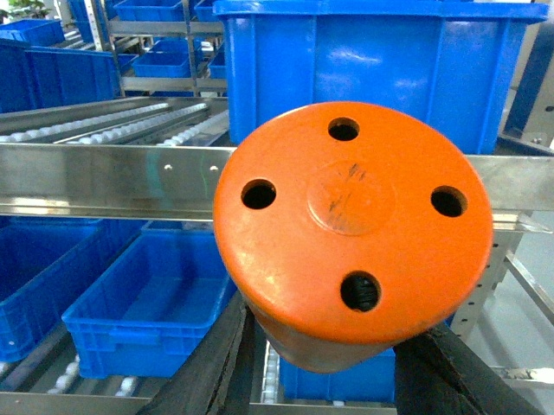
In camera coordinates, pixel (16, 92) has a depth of 82.2 cm.
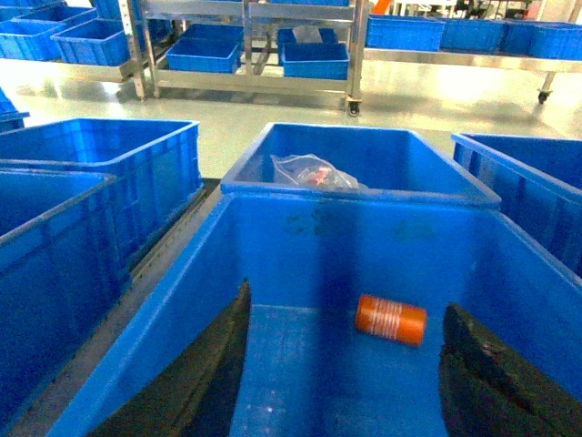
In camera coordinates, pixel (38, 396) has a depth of 34.5 cm.
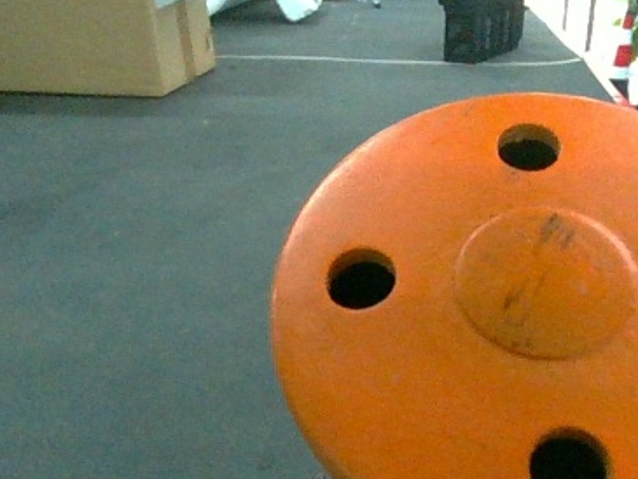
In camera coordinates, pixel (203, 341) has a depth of 53.6 cm.
